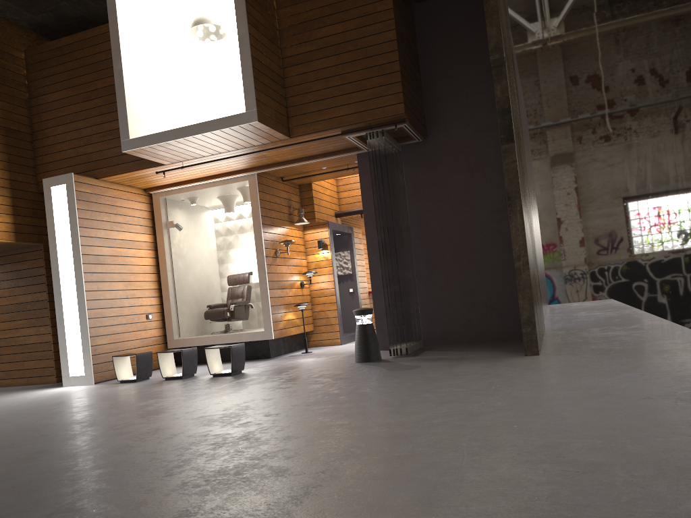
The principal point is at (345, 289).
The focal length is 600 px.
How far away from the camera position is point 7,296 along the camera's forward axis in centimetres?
977

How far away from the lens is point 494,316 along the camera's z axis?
8556 millimetres

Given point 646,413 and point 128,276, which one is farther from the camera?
point 128,276

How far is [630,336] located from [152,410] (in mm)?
5625

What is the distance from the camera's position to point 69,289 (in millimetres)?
8722

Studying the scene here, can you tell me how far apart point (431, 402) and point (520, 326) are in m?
4.44

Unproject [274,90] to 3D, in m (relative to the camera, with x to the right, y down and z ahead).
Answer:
(-0.92, -2.57, 7.76)

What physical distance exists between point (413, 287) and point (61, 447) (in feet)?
17.5

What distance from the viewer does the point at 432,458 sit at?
2933 mm

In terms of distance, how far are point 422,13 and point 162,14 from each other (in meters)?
3.83

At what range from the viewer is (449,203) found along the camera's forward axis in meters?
8.74

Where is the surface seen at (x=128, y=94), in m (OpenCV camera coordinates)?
(-2.85, -2.56, 7.85)

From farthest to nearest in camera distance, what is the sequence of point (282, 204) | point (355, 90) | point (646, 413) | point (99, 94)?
point (282, 204)
point (99, 94)
point (355, 90)
point (646, 413)

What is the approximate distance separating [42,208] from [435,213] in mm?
6223

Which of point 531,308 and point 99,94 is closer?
point 531,308

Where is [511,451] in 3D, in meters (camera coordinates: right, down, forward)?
(0.80, 0.79, 2.90)

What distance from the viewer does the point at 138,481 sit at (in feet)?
10.2

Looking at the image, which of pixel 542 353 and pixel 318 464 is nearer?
pixel 318 464

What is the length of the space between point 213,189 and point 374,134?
3.41 m

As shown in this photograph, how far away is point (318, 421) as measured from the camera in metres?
4.14

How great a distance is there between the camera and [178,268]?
34.6 ft

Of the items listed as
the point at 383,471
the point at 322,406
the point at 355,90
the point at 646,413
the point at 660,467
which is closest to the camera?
the point at 660,467

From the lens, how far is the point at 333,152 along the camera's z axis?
900 cm
